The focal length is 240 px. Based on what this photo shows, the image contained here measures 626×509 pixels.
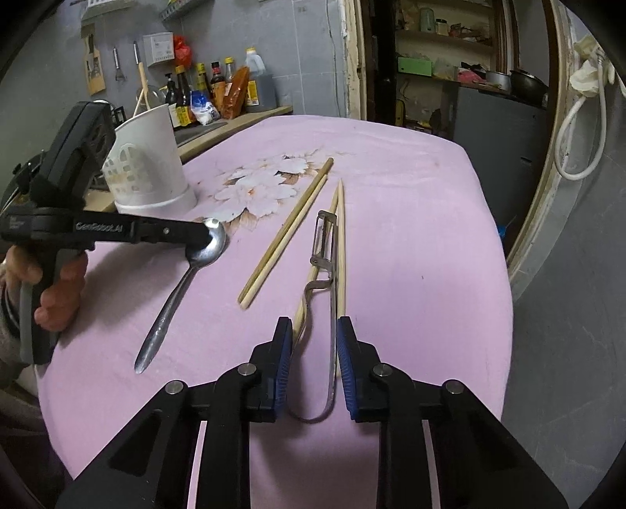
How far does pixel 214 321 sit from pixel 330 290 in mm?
77

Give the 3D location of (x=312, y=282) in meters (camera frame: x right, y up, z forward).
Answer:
(0.001, -0.013, 0.157)

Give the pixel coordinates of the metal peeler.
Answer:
(323, 255)

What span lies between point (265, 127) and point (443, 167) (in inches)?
14.99

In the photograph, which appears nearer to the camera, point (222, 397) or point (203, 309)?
point (222, 397)

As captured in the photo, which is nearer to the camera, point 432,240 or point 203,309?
point 203,309

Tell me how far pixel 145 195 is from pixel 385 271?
26.7 centimetres

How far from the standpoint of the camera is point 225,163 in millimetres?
345

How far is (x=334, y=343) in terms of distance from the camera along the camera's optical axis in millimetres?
125

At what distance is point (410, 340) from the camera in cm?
12.0

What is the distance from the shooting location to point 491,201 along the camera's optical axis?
2.992 feet

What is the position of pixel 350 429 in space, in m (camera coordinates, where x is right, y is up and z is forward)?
(0.019, -0.078, 0.091)

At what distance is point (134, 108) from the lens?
24.17 inches

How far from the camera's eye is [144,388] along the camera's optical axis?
10.5 cm

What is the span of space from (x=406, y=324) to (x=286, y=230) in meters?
0.12

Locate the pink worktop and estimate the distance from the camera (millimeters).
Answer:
(411, 219), 191 millimeters

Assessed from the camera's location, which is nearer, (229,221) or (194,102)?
(229,221)

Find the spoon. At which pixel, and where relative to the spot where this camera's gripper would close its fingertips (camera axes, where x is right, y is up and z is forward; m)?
[213,245], offset (-0.081, 0.050, 0.058)

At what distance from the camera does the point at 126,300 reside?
156 millimetres

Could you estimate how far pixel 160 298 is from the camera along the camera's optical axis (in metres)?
0.16
